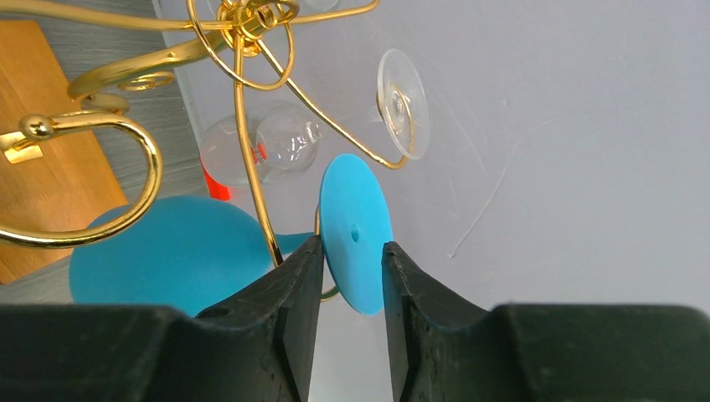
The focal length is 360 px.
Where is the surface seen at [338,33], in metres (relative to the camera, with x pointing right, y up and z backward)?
(-0.020, 0.179, -0.382)

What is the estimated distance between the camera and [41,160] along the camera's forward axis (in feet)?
1.081

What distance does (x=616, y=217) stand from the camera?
306mm

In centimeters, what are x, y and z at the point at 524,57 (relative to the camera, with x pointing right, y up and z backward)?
(14.2, 12.3, -30.4)

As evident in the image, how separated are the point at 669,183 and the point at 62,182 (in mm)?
530

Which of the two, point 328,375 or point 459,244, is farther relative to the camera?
point 328,375

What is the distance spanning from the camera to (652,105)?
0.892 ft

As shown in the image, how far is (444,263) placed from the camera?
404 millimetres

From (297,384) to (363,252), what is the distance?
0.280 feet

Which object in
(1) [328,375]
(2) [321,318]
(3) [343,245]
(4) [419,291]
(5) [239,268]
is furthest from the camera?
(1) [328,375]

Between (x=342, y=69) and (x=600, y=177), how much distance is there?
0.269 meters

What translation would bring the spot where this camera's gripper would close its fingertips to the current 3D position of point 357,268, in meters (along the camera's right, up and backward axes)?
(0.003, -0.012, -0.010)

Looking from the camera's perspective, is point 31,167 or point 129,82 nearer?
point 129,82

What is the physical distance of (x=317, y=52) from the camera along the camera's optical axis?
401 mm

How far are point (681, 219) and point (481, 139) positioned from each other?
16.8 cm

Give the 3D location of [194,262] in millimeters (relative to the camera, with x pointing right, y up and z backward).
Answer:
(-82, -30, -182)

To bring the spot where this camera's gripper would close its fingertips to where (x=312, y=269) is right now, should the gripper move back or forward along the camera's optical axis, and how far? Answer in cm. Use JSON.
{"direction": "back", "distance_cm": 3.4}

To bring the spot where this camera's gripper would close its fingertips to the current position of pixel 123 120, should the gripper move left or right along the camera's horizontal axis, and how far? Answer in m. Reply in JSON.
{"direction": "left", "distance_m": 0.059}

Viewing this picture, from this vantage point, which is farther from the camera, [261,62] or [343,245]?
[261,62]

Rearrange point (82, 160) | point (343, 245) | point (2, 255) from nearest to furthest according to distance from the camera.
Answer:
point (343, 245), point (2, 255), point (82, 160)

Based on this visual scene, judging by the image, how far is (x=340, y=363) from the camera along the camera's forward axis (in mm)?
549

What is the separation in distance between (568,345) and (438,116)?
0.345 m

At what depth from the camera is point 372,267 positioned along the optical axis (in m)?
0.172

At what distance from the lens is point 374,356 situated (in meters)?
0.506

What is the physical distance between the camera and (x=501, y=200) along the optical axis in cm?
35.1

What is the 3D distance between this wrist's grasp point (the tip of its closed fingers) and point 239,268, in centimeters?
6.9

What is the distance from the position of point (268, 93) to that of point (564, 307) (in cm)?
46.0
